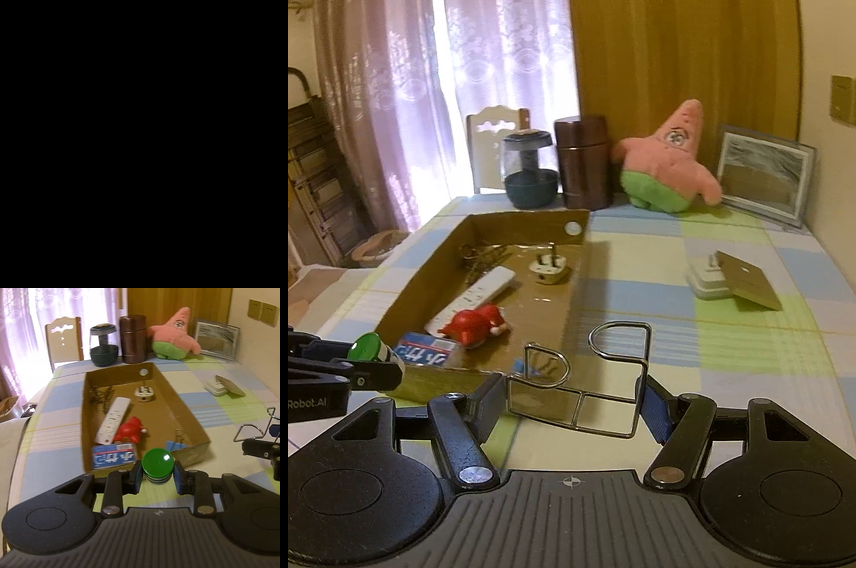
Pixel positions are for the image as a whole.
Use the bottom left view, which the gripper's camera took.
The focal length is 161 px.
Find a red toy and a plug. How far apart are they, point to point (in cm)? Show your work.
Red toy: at (131, 431), depth ≈ 30.8 cm
Plug: at (144, 393), depth ≈ 42.9 cm
Offset across the image ≈ 9.8 cm
Depth offset = 42.9 − 30.8 = 12.1 cm
Distance = √(offset across the image² + depth offset²) = √(9.8² + 12.1²) = 15.6 cm
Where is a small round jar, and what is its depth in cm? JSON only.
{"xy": [157, 468], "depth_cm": 13.6}
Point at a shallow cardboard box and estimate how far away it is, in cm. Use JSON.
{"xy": [185, 415], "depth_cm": 34.4}
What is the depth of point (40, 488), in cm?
24.1
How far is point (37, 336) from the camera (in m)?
1.002
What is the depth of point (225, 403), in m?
0.446
